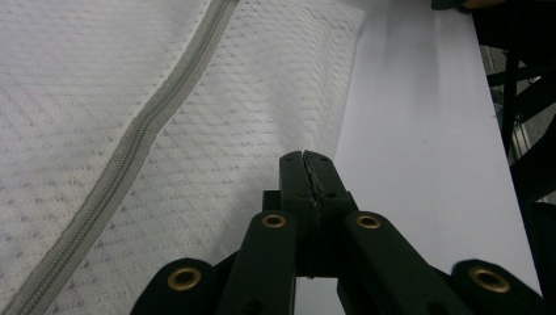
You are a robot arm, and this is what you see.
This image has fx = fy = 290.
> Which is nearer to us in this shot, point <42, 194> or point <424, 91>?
Point <42, 194>
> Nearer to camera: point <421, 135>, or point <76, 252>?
Point <76, 252>
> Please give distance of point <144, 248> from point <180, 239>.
1.3 centimeters
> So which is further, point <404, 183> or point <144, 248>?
Point <404, 183>
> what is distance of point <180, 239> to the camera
11.1 centimeters
